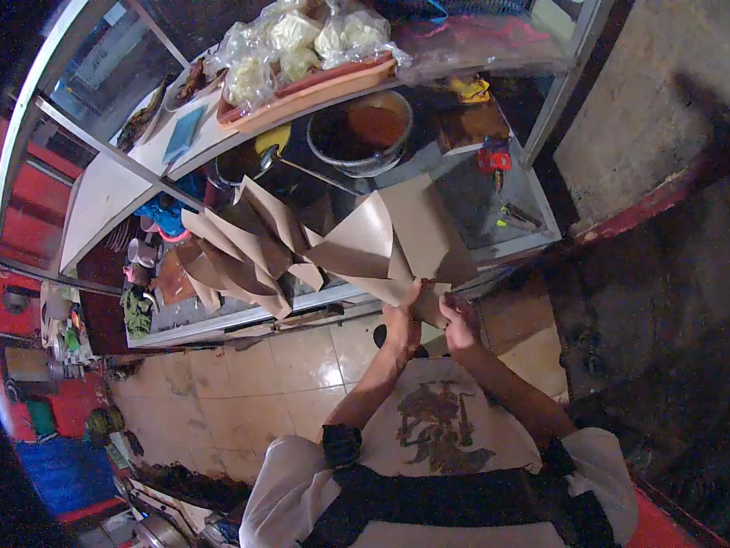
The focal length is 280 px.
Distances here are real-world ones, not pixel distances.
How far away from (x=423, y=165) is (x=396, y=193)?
0.318 ft

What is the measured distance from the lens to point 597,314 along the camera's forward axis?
1150 mm

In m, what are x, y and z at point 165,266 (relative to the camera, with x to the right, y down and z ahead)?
(-0.670, -0.016, 0.766)

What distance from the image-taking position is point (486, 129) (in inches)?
24.19

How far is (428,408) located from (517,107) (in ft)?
2.47

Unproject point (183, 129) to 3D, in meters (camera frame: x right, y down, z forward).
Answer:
(-0.352, -0.260, 0.396)

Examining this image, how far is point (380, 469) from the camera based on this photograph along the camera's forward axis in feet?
0.85

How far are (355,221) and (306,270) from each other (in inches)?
9.68

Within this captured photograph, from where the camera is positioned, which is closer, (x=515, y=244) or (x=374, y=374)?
(x=374, y=374)

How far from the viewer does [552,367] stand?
114.8cm

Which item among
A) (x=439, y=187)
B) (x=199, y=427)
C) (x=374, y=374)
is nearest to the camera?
(x=374, y=374)

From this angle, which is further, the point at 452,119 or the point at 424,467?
the point at 452,119

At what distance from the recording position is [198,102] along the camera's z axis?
40.7cm

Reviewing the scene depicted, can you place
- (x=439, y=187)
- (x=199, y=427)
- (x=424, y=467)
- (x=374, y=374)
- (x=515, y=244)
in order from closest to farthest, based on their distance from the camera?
(x=424, y=467)
(x=374, y=374)
(x=515, y=244)
(x=439, y=187)
(x=199, y=427)

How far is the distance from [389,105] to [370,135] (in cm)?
9.4

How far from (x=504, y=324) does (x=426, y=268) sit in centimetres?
97.6

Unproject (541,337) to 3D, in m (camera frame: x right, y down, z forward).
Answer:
(0.911, 0.345, 1.240)

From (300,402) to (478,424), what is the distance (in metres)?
1.46

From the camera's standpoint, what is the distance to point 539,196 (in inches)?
21.99

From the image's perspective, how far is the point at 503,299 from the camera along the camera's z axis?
50.22 inches

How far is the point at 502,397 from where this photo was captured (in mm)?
399

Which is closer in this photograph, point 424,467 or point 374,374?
point 424,467

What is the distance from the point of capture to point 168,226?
0.66 meters
